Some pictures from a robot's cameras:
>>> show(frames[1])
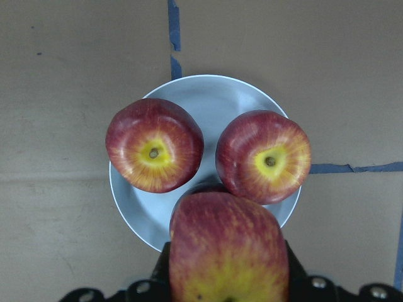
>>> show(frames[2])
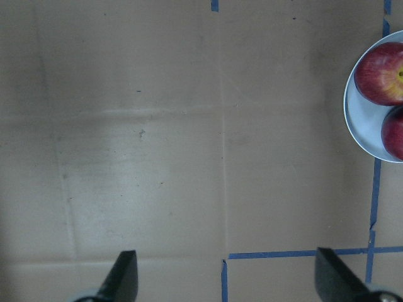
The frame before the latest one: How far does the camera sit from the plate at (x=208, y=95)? ~26.9 centimeters
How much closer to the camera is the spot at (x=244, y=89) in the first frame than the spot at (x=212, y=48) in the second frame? 14.4 centimeters
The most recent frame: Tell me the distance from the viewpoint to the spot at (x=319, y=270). ~13.9 centimeters
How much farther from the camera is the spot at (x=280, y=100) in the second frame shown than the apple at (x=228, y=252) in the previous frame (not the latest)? 31.2 centimeters
